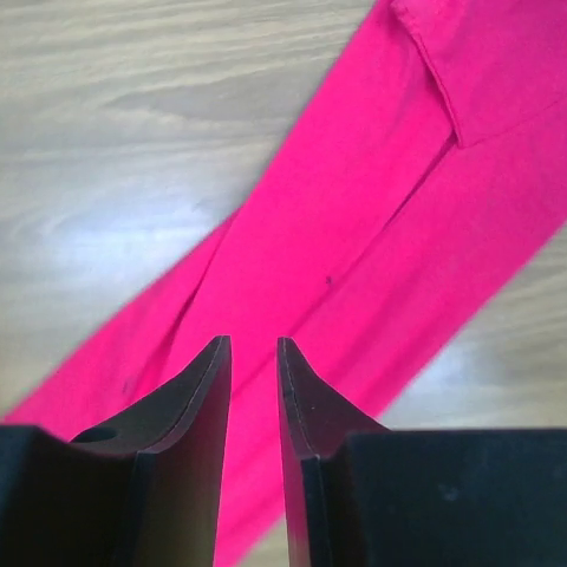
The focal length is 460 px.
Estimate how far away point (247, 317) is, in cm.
32.1
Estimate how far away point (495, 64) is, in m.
0.30
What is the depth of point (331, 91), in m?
0.30
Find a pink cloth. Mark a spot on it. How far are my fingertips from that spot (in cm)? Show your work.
Where the fingertips would meet: pixel (252, 347), depth ≈ 14.9 cm
Pink cloth: pixel (467, 121), depth ≈ 30.6 cm
Forward = object depth − fingertip depth = 30.6 − 14.9 = 15.7 cm
Right of the fingertips ≈ 13.6 cm
Down from the fingertips ≈ -13.1 cm
Total distance = √(forward² + right² + down²) = √(15.7² + 13.6² + (-13.1)²) = 24.6 cm
